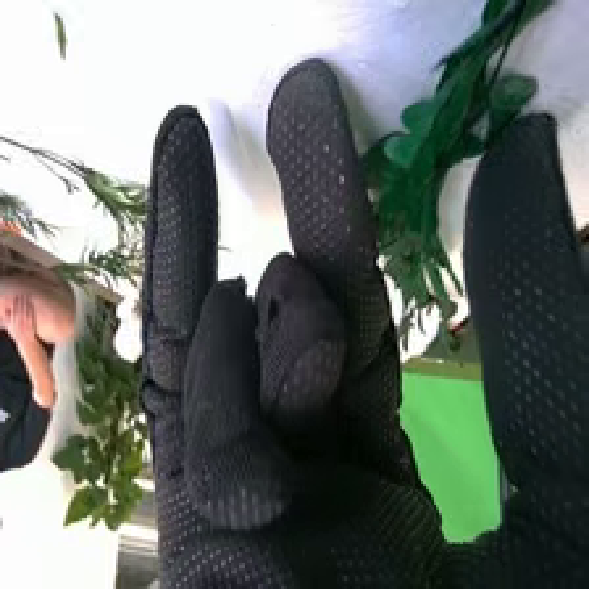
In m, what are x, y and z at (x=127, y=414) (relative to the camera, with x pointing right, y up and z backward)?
(-1.594, -0.641, -2.768)

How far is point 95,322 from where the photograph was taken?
8.595ft

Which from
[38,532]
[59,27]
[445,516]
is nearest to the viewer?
[59,27]

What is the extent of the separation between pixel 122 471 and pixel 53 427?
1.828 feet

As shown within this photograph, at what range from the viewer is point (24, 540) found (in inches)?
86.41

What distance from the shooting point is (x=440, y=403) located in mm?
1264

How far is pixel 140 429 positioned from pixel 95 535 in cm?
63.3

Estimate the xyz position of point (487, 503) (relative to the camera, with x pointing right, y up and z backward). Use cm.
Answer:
(77.2, -48.2, -119.5)

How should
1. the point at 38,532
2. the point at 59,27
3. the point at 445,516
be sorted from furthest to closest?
the point at 38,532, the point at 445,516, the point at 59,27

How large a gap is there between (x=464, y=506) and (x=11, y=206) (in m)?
1.436

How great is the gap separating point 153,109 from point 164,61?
16 millimetres

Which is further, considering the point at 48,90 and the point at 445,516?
the point at 445,516

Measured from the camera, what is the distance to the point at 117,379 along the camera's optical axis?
2569 mm

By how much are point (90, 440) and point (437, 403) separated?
2.720m

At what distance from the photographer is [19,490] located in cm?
217.8

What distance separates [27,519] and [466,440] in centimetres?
296.2

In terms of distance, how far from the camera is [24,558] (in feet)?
7.189

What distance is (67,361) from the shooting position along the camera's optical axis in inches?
98.69

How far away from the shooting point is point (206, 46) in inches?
3.18

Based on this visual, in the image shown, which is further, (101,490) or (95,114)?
(101,490)

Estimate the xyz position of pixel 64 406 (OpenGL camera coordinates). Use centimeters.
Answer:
(-195.2, -53.6, -246.5)

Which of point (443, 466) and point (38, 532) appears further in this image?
point (38, 532)

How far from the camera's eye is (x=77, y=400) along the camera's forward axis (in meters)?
2.556
